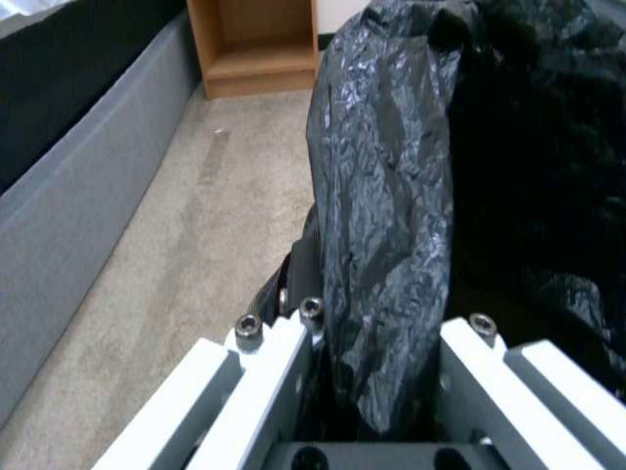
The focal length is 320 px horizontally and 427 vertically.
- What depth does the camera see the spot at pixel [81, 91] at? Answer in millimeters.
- I'd say 642mm.
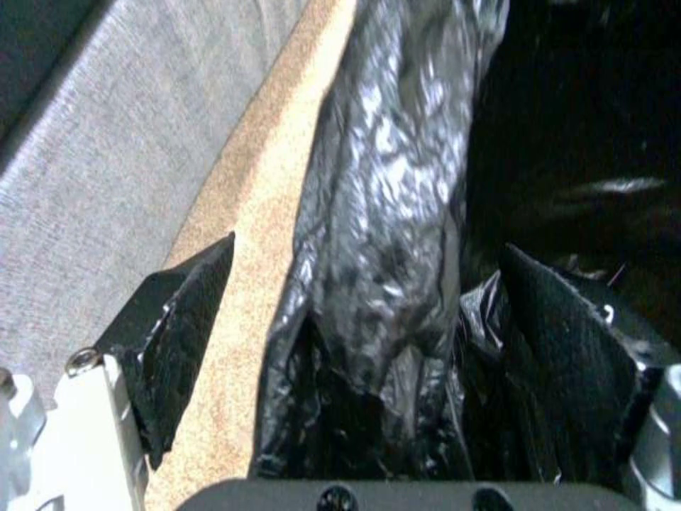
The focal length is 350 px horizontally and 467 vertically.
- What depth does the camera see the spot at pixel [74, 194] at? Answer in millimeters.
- I'd say 262mm.
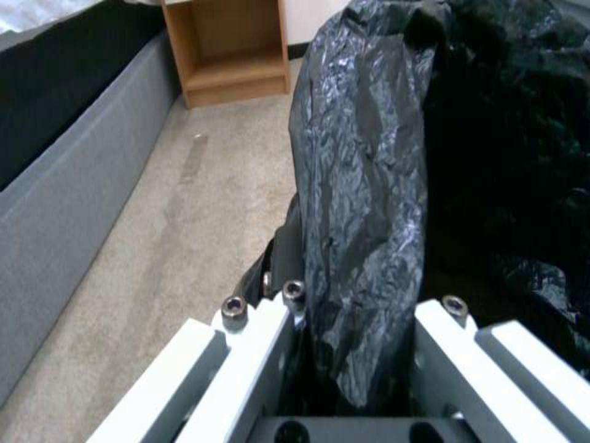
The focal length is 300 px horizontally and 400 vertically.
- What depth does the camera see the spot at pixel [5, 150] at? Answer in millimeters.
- I'd say 507mm.
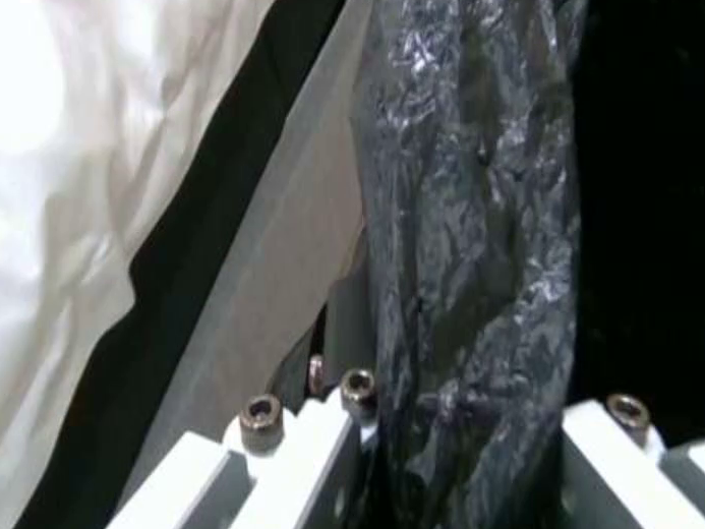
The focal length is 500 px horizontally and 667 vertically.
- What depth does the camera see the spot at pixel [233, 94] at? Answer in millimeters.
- I'd say 503mm.
